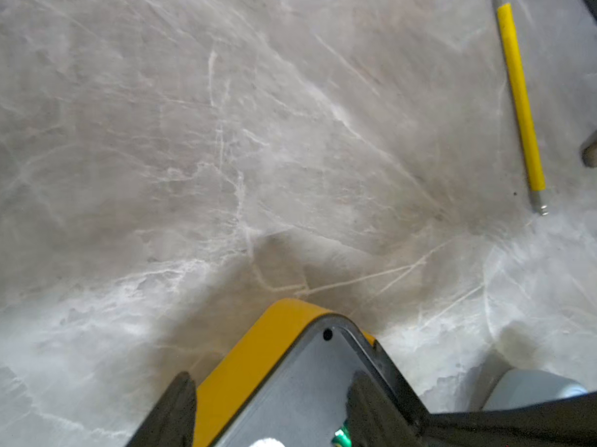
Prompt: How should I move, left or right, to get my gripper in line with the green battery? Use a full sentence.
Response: To grasp the green battery, the jaws have to slide right.

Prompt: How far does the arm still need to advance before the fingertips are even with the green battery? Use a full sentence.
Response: In the pointing direction, the distance still to close between the jaws and the green battery is 0.9 inches.

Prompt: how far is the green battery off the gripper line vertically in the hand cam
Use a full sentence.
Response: Measured in the wrist cam image, the green battery's vertical distance from the end effector's aim line is 2.5 inches down.

